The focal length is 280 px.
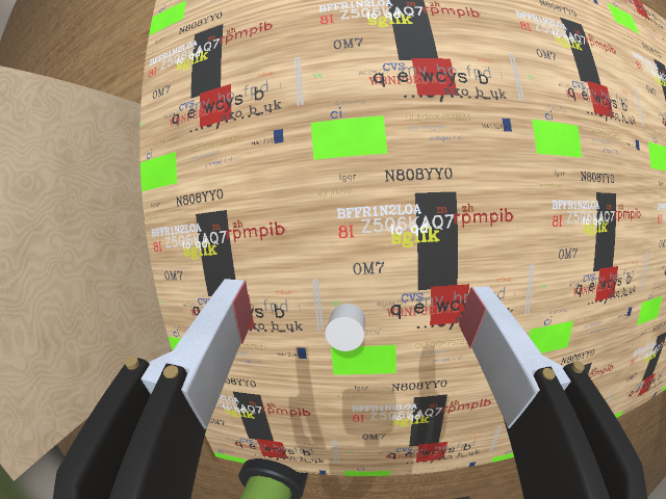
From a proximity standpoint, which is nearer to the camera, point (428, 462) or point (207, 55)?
point (207, 55)

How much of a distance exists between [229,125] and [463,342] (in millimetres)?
278

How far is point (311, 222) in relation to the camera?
219 millimetres

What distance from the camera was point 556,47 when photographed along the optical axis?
6.17 inches

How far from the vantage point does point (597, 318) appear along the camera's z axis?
0.196 metres

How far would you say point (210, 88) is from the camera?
0.685ft

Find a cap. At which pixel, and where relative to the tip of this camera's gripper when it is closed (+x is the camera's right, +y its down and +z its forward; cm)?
[346, 327], offset (-0.2, 3.3, 8.3)

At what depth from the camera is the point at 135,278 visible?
539mm

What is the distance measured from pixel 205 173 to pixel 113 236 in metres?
0.443

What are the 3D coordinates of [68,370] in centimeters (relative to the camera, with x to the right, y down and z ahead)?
(-48.2, 22.1, 31.2)

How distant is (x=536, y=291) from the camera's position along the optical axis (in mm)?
203

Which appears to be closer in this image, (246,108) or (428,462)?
(246,108)

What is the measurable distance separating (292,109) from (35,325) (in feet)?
1.721

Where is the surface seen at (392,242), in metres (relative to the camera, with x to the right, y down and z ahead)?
(0.046, -0.005, 0.213)

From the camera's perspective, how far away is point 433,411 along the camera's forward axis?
0.776 feet

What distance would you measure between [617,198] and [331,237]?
0.960ft

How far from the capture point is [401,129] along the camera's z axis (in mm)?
197
